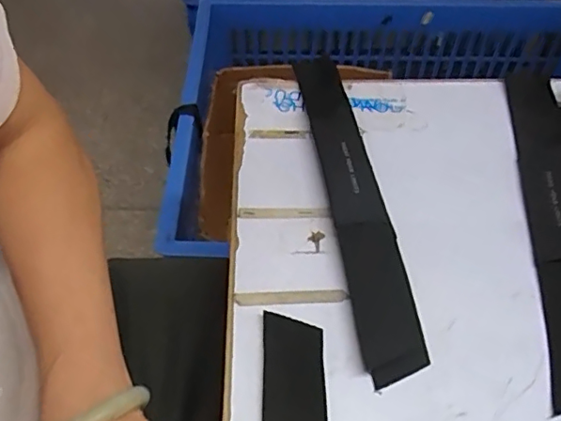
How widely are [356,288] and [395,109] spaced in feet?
0.622

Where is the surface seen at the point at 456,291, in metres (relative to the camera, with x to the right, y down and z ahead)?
(0.121, 0.056, 0.382)

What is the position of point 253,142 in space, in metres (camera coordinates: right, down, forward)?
(-0.023, -0.057, 0.467)

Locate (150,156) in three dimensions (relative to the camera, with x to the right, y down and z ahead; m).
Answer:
(-0.352, -0.146, 1.503)

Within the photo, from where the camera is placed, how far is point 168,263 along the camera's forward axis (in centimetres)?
48.7

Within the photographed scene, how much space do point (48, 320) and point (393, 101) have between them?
13.21 inches

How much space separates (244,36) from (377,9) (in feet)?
0.881

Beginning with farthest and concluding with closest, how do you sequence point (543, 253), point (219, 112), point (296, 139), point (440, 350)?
point (219, 112) → point (296, 139) → point (543, 253) → point (440, 350)

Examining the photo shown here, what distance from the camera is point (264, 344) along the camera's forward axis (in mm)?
358

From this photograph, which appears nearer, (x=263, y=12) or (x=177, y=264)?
(x=177, y=264)

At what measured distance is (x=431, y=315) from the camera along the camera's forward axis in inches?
14.52

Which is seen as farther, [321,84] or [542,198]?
[321,84]

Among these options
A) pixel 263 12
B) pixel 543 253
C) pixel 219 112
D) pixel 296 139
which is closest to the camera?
pixel 543 253

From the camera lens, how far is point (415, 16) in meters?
1.066

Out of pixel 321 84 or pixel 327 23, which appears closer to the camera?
pixel 321 84

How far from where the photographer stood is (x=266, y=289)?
1.253 ft

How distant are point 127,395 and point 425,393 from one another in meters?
0.175

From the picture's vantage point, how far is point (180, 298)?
1.540 feet

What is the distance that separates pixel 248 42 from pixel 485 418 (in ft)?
3.083

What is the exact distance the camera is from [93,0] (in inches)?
81.60

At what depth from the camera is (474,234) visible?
0.417 metres

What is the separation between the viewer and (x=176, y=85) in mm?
1735

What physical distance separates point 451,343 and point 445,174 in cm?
14.8
